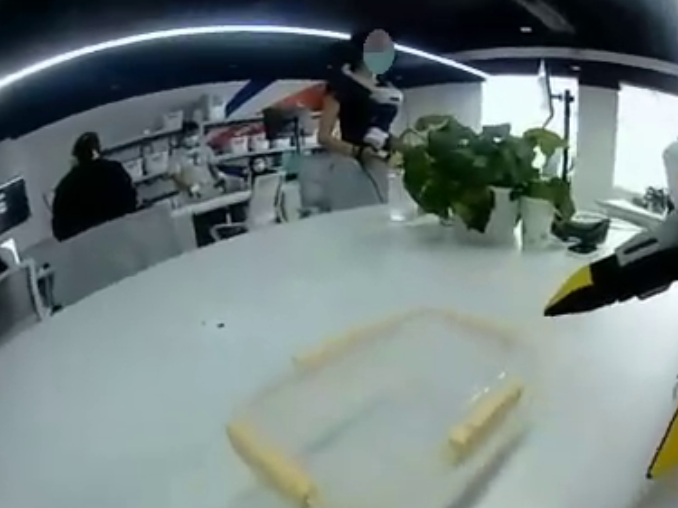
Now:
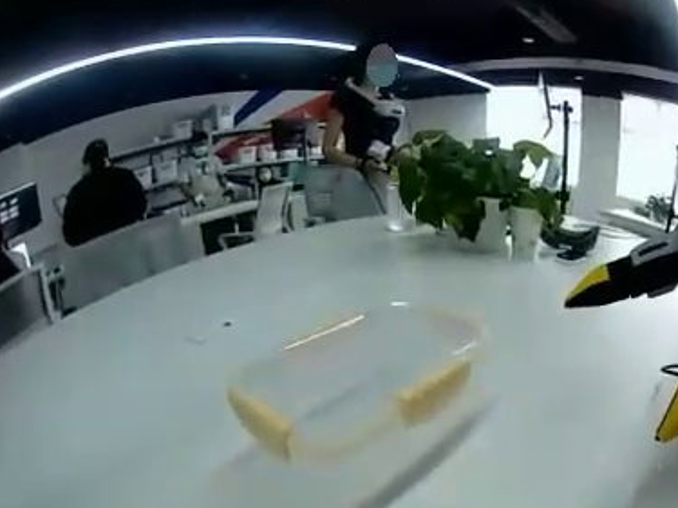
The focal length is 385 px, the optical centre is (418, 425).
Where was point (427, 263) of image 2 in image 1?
[434, 255]
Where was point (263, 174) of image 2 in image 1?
[256, 164]
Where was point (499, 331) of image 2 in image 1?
[525, 336]
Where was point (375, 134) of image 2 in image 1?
[372, 122]
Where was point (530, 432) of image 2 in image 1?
[575, 460]
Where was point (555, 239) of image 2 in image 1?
[565, 232]
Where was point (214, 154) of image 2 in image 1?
[205, 144]
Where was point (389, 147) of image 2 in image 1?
[387, 134]
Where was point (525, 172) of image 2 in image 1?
[536, 161]
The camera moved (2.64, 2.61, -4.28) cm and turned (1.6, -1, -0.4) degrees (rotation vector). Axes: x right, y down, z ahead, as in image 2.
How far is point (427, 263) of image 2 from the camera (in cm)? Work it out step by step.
Same point in image 1: (434, 255)
Lens distortion: too large to triangulate
Depth by eye ≈ 67.6 cm
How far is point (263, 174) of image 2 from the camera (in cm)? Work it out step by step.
Same point in image 1: (256, 164)
Lens distortion: too large to triangulate
Depth by eye ≈ 371.2 cm
